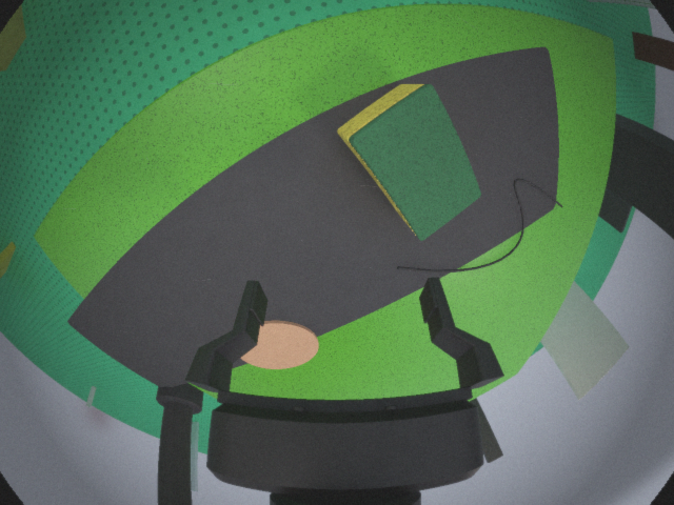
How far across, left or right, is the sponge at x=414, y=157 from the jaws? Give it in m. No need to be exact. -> right: 0.04 m
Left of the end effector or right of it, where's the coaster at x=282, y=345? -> left
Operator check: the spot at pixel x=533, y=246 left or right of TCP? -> right
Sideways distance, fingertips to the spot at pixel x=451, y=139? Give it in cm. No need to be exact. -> right: 7 cm
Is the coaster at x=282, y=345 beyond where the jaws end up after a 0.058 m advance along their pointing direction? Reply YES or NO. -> NO
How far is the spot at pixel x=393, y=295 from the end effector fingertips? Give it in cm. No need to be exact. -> 15 cm
